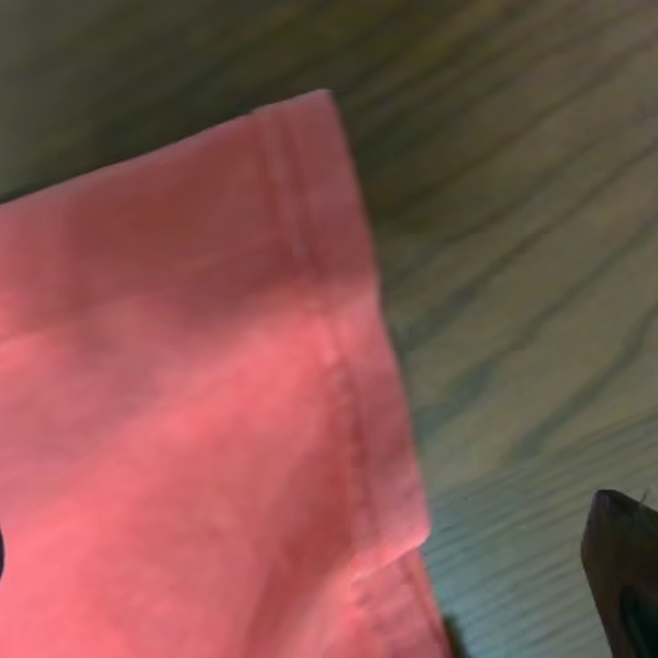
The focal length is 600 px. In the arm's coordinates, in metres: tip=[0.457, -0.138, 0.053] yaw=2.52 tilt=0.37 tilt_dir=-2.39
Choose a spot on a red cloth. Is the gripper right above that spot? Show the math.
Red cloth: pixel (103, 359)
Going straight down, the gripper lands at: (270, 445)
Gap right in the picture: about -0.042 m
Gap up in the picture: about 0.023 m
Picture right, in the arm's axes = (cos(yaw), sin(yaw)) = (cos(2.52), sin(2.52)) = (-0.813, 0.582)
Picture up, in the arm's axes = (-sin(yaw), cos(yaw)) = (-0.582, -0.813)
Move = gap right * picture right + gap up * picture up = -0.042 * (-0.813, 0.582) + 0.023 * (-0.582, -0.813) = (0.021, -0.043) m
New position = tip + move = (0.457, -0.138) + (0.021, -0.043) = (0.478, -0.181) m
Distance to move = sqrt(0.021^2 + (-0.043)^2) = 0.048 m
Lined up (within 0.02 m)? 0.048 >= 0.02, so no
